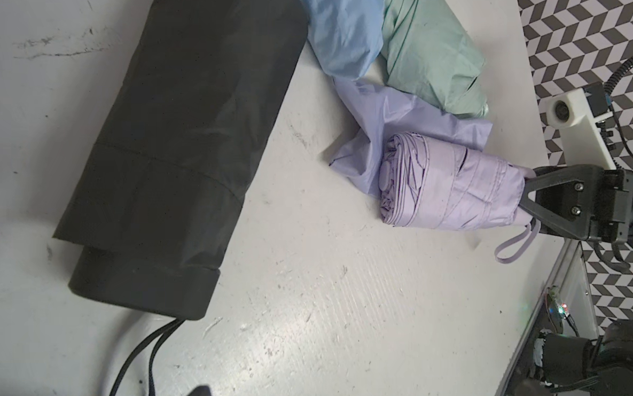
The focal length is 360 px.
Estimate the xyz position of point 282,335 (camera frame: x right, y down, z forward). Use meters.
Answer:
(-0.020, 0.081, 0.228)

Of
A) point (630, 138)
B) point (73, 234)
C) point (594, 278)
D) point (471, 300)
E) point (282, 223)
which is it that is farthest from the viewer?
point (594, 278)

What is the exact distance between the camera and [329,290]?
0.25 meters

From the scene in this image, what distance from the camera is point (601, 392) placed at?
0.39 meters

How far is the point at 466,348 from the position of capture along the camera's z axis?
368 mm

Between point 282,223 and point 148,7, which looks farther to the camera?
point 282,223

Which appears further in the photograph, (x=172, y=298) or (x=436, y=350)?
(x=436, y=350)

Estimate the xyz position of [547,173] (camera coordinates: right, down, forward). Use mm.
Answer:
(214, -21, 314)

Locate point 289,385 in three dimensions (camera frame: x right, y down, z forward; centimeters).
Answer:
(-1.6, 11.0, 22.9)

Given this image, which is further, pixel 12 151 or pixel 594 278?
pixel 594 278

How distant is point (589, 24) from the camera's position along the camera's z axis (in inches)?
20.94

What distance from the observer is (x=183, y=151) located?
157 mm

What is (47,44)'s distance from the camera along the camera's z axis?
0.531ft

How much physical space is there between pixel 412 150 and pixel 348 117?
55mm

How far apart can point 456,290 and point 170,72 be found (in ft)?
1.06

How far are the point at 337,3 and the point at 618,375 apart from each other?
17.97 inches

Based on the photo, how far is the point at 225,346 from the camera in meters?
0.20

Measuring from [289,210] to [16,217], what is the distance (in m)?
0.13

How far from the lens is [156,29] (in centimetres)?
16.6

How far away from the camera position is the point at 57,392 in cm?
15.8

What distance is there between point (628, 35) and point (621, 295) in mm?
457

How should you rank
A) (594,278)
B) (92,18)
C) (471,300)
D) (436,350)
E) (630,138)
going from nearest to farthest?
1. (92,18)
2. (436,350)
3. (471,300)
4. (630,138)
5. (594,278)

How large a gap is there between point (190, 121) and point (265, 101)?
4.0 cm
